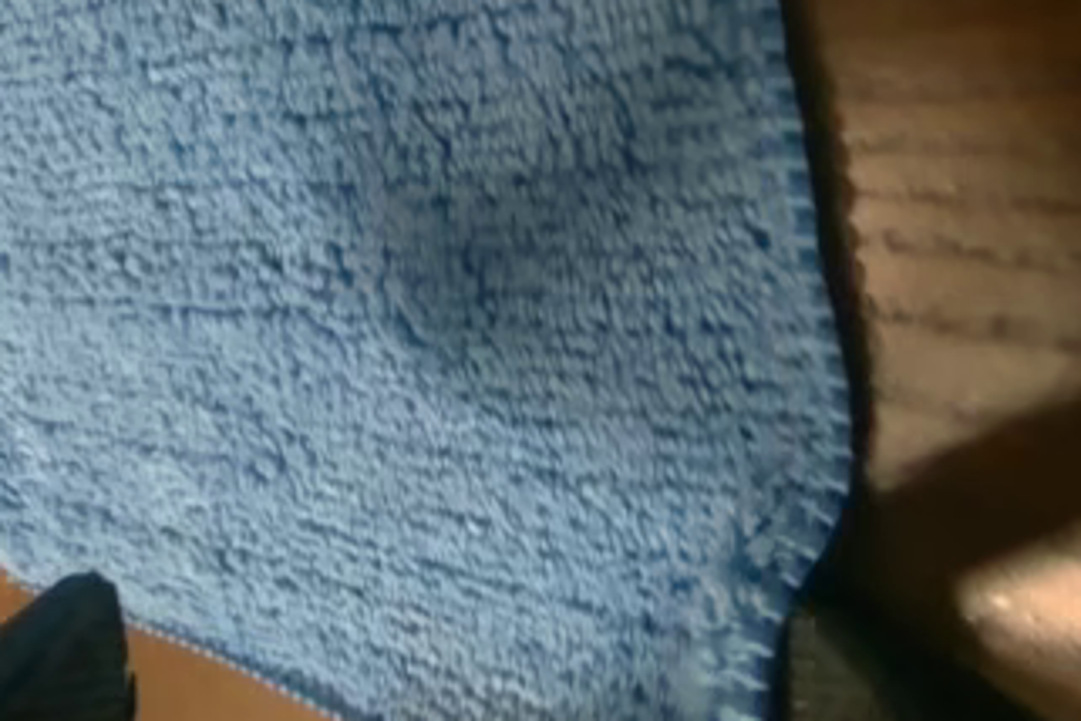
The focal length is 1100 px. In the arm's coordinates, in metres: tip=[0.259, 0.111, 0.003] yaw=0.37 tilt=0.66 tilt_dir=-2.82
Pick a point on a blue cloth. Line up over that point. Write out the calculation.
Blue cloth: pixel (180, 106)
Where the gripper would land: (541, 539)
Gap right in the image: about -0.050 m
Gap up in the image: about 0.035 m
Image right, in the arm's axes = (cos(yaw), sin(yaw)) = (cos(0.37), sin(0.37)) = (0.932, 0.362)
Image up, in the arm's axes = (-sin(yaw), cos(yaw)) = (-0.362, 0.932)
Move = gap right * image right + gap up * image up = -0.050 * (0.932, 0.362) + 0.035 * (-0.362, 0.932) = (-0.059, 0.015) m
Target = tip + move = (0.259, 0.111) + (-0.059, 0.015) = (0.200, 0.126) m
Length of the move = sqrt((-0.059)^2 + 0.015^2) = 0.061 m
Lined up to begin with (within 0.02 m)? 0.061 >= 0.02, so no
